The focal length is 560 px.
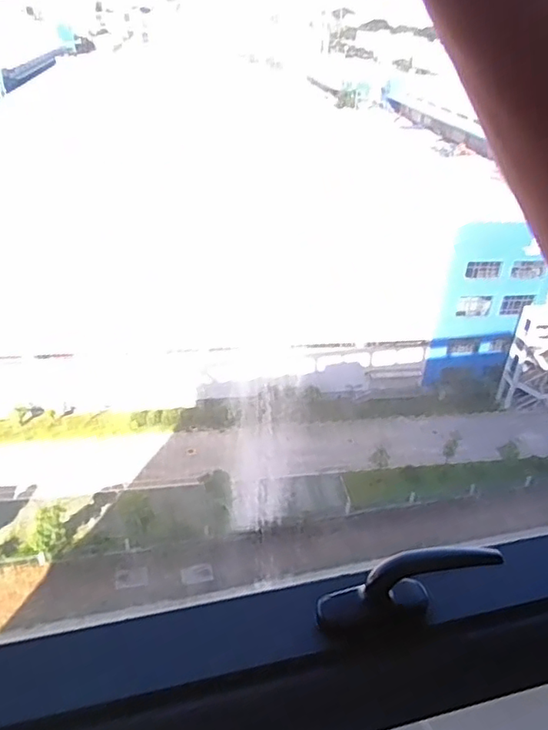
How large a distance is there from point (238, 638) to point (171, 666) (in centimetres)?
6.0

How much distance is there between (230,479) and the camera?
0.397 m

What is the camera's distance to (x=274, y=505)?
1.378ft

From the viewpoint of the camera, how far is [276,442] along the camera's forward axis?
0.385 metres

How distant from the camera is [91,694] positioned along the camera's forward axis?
468 mm

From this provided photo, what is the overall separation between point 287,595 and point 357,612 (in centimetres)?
9.9

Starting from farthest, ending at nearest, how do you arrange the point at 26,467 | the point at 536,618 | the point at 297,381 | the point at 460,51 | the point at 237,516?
the point at 26,467 → the point at 536,618 → the point at 237,516 → the point at 297,381 → the point at 460,51

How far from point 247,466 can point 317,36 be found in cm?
33.6

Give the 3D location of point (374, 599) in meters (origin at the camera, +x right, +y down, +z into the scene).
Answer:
(0.075, 0.174, 0.414)

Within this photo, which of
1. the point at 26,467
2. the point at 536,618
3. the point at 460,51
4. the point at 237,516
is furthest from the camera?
the point at 26,467

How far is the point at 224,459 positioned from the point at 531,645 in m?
0.317

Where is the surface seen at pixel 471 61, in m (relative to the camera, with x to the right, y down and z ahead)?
(0.073, -0.112, 0.204)

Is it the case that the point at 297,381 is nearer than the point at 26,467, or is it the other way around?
the point at 297,381

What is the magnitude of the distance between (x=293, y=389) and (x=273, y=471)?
70 millimetres

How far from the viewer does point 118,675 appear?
47.9 centimetres

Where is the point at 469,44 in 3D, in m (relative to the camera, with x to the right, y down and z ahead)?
(0.072, -0.117, 0.203)

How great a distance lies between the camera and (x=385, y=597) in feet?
1.362

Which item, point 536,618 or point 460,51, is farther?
point 536,618

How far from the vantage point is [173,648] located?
0.492 m

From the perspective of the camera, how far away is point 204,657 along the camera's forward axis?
493 mm

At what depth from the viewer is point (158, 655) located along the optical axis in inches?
19.22

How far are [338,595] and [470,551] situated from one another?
10.4 cm
